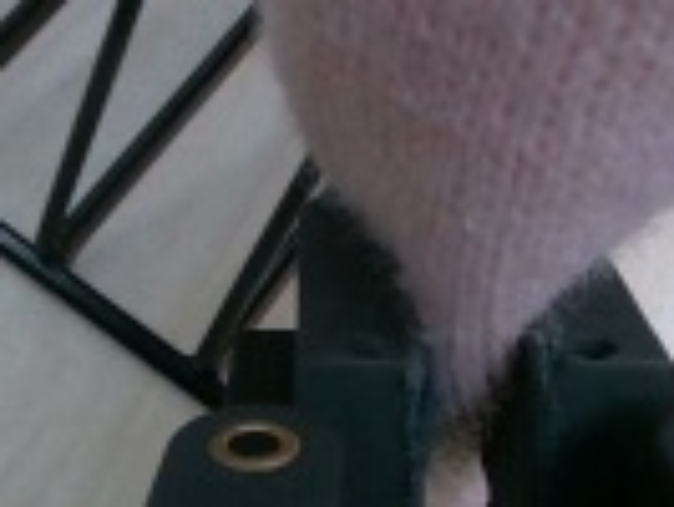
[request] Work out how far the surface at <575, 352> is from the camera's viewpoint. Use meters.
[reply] 0.082 m
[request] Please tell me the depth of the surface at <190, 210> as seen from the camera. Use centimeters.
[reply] 19.0 cm
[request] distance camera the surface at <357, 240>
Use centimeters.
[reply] 9.5 cm
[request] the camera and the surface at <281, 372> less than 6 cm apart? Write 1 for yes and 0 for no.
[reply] 0
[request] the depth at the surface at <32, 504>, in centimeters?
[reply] 17.1 cm
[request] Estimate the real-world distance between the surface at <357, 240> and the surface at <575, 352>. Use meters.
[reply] 0.022 m
